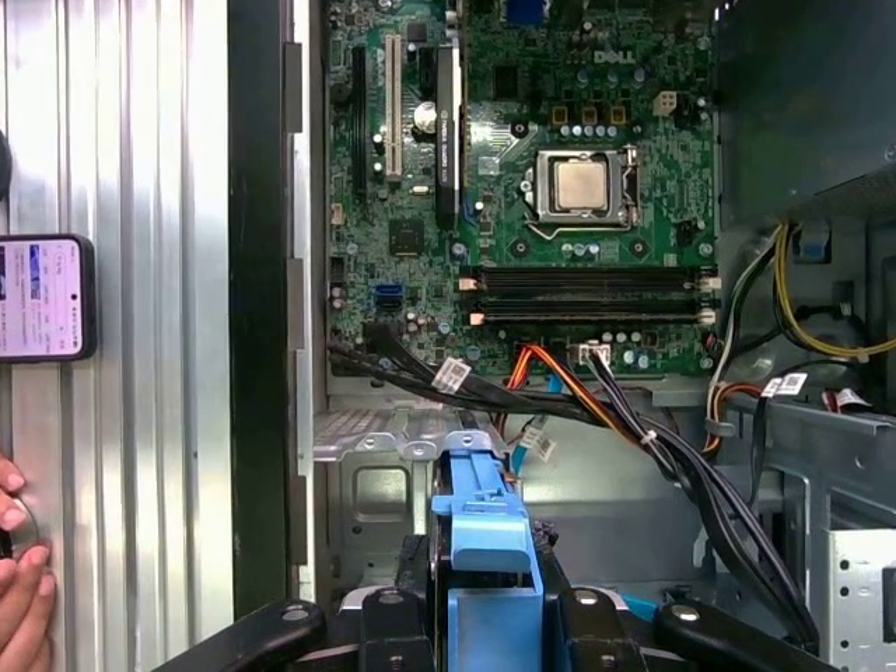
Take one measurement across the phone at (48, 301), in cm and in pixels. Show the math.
Physical span ≈ 7.8 cm
Edges: (48, 235), (48, 360)
Span in the image = 360 - 235 = 125 px
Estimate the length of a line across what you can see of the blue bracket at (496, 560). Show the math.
Physical span ≈ 1.8 cm
Edges: (452, 565), (534, 557)
Span in the image = √((534 - 452)² + (565 - 557)²) = 82 px
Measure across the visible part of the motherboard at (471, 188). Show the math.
Physical span ≈ 24.4 cm
Edges: (329, 188), (714, 188)
Span in the image = 714 - 329 = 385 px
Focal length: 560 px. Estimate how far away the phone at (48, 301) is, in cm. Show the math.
Depth = focal length × physical span / span in the image = 560 × 7.8 / 125 = 34.9 cm
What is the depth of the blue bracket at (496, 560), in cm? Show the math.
Depth = focal length × physical span / span in the image = 560 × 1.8 / 82 = 12.3 cm
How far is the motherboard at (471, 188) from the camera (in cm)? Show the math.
Depth = focal length × physical span / span in the image = 560 × 24.4 / 385 = 35.5 cm
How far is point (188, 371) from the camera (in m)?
0.360
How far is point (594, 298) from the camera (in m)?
0.343
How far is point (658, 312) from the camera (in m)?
0.343
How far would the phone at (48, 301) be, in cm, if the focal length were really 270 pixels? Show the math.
Depth = focal length × physical span / span in the image = 270 × 7.8 / 125 = 16.8 cm
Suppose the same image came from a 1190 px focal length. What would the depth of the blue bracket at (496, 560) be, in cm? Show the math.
Depth = focal length × physical span / span in the image = 1190 × 1.8 / 82 = 26.1 cm
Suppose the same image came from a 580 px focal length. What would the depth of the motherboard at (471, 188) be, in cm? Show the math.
Depth = focal length × physical span / span in the image = 580 × 24.4 / 385 = 36.8 cm
